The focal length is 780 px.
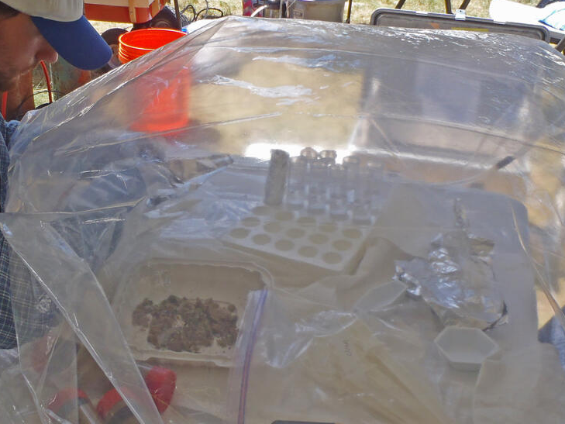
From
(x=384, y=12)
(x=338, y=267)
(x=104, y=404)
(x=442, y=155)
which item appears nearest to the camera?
(x=104, y=404)

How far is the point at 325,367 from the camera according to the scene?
1.05 m

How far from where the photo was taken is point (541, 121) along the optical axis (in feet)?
5.15

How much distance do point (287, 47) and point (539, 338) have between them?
2.99 feet

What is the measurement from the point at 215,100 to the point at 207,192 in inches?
11.0

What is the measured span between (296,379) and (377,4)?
4.65 meters

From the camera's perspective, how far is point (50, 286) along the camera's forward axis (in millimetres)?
967

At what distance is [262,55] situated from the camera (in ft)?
5.62

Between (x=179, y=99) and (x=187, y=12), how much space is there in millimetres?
3446

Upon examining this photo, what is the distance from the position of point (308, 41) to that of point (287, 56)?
11 cm

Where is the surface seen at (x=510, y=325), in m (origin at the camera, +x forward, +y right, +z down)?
(1.15, 0.33, 0.16)

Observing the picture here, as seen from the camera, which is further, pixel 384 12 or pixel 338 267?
pixel 384 12

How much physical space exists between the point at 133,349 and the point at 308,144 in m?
0.61

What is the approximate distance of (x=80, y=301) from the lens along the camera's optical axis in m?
0.97

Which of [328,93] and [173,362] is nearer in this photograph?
[173,362]

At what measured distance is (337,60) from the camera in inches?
66.7

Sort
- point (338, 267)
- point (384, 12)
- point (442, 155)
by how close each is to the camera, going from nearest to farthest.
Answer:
point (338, 267)
point (442, 155)
point (384, 12)

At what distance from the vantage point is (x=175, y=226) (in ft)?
4.02

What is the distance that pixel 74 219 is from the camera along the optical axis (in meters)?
1.11

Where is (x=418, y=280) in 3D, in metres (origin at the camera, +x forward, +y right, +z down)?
(1.19, 0.20, 0.10)

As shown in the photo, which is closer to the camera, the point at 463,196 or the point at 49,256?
the point at 49,256

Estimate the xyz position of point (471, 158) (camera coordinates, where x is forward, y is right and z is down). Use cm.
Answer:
(149, 35, -10)

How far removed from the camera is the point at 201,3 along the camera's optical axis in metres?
5.30
